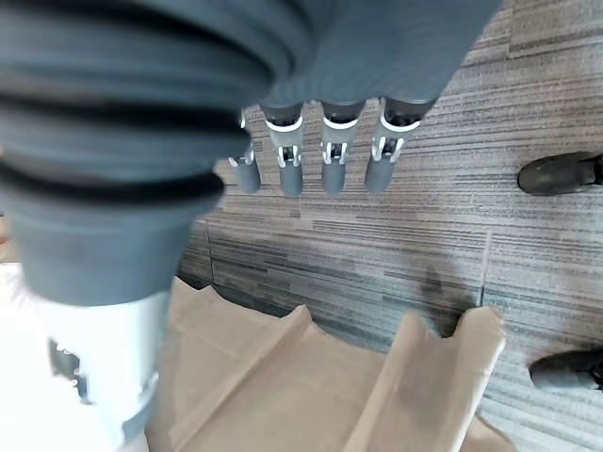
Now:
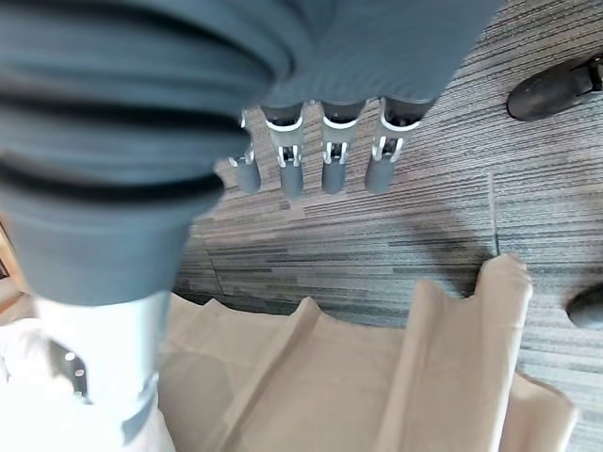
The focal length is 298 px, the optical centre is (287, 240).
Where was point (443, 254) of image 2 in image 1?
[431, 294]
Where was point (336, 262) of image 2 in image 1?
[331, 278]
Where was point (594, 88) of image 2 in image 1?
[595, 181]
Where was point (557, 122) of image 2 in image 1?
[557, 202]
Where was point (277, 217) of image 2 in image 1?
[286, 222]
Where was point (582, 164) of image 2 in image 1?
[571, 244]
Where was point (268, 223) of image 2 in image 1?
[276, 227]
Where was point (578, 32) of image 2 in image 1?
[594, 130]
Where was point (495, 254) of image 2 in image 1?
[478, 305]
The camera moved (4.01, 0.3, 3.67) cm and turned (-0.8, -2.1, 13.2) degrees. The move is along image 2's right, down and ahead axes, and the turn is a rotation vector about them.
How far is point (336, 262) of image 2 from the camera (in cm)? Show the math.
In image 1: (331, 278)
Lens distortion: small
With the camera's turn undone = (331, 278) rotated by (0.8, 2.1, -13.2) degrees = (349, 262)
Shift in x = 349 − 336 = 13 px
Pixels from centre = 349 − 287 = 62 px
Depth = (focal length × move right − pixels from centre × move ahead) / shift = (298 × 4.01 − 62 × 3.67) / 13 = (1194.98 − 227.54) / 13 = 967.44 / 13 = 74.4 cm
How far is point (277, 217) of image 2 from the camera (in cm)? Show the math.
In image 1: (286, 222)
Lens distortion: small
With the camera's turn undone = (286, 222) rotated by (0.8, 2.1, -13.2) degrees = (292, 217)
Shift in x = 292 − 277 = 15 px
Pixels from centre = 292 − 287 = 5 px
Depth = (focal length × move right − pixels from centre × move ahead) / shift = (298 × 4.01 − 5 × 3.67) / 15 = (1194.98 − 18.35) / 15 = 1176.63 / 15 = 78.4 cm
